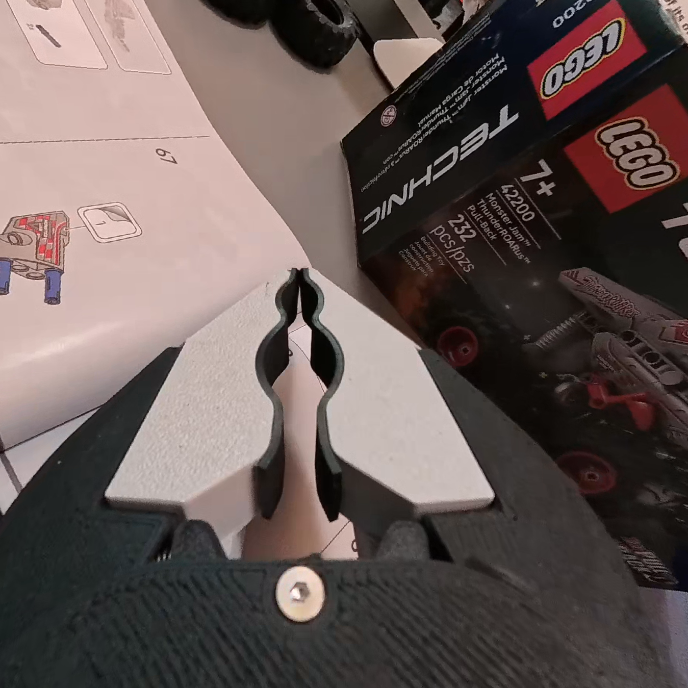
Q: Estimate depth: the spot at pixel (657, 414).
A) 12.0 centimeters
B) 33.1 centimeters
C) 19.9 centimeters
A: C
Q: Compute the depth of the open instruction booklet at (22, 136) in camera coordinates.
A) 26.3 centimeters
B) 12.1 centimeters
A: B
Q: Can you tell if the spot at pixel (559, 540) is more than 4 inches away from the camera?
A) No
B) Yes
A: A
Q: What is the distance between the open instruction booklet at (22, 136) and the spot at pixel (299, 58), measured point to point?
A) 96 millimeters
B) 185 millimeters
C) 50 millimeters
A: B
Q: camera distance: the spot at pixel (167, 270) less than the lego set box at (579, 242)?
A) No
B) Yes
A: B
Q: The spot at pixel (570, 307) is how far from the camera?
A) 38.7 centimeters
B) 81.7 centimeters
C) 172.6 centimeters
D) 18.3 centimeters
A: D
